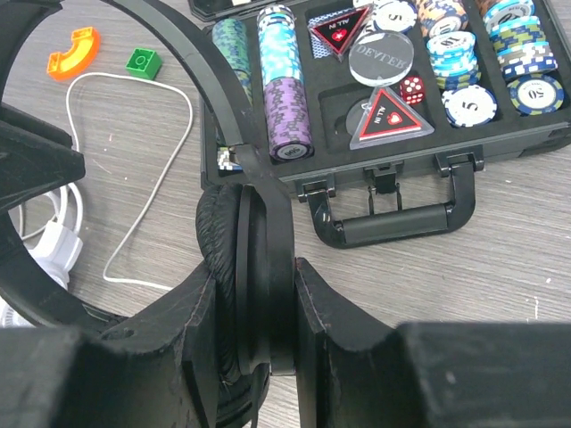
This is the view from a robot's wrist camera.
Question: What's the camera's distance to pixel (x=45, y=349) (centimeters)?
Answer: Roughly 3.5 centimeters.

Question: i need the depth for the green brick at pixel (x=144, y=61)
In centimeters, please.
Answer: 47.2 centimeters from the camera.

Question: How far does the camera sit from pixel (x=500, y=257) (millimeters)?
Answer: It's roughly 336 millimeters from the lens.

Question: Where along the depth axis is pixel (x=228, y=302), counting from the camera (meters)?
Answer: Depth: 0.113 meters.

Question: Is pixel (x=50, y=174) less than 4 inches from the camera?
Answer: No.

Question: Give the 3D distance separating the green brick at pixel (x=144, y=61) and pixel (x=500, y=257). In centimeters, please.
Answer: It's about 44.6 centimeters.

